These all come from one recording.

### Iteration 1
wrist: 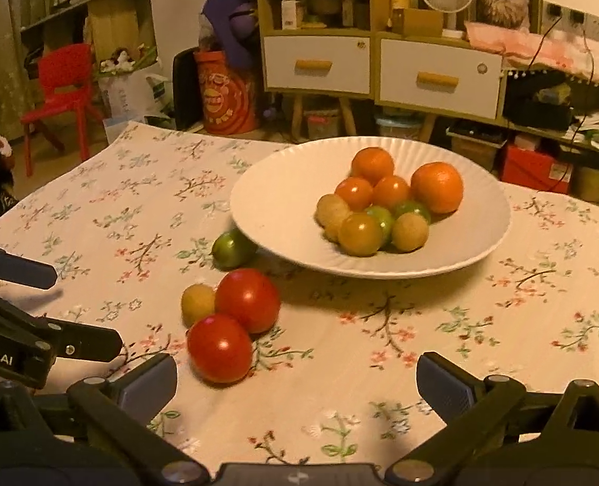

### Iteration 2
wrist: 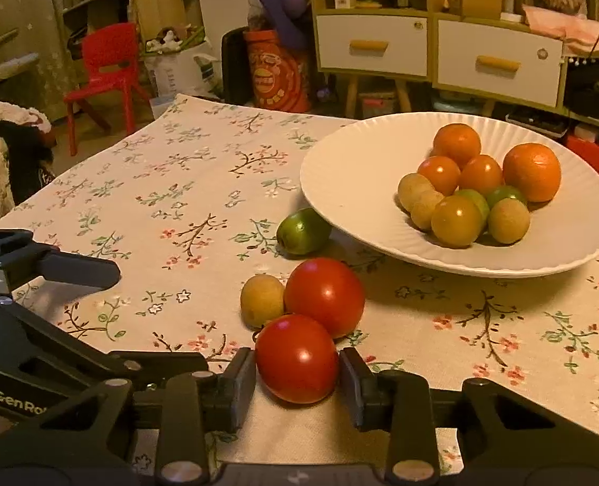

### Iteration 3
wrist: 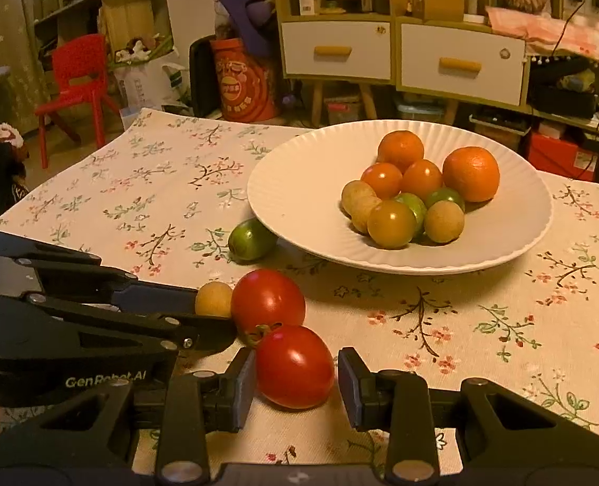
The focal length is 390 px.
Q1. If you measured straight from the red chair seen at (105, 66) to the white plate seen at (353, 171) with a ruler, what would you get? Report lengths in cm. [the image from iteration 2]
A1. ~169.1 centimetres

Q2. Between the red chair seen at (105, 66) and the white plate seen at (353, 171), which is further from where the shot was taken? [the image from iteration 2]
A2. the red chair

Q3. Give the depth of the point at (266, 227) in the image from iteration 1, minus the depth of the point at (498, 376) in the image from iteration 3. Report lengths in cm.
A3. 10.4 centimetres

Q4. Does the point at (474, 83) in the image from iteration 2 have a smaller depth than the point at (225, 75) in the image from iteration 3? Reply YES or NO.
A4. YES

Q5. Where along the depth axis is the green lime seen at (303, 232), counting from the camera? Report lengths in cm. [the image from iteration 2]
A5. ~23.2 centimetres

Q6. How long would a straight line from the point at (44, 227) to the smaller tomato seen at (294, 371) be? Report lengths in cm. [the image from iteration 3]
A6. ~32.4 centimetres

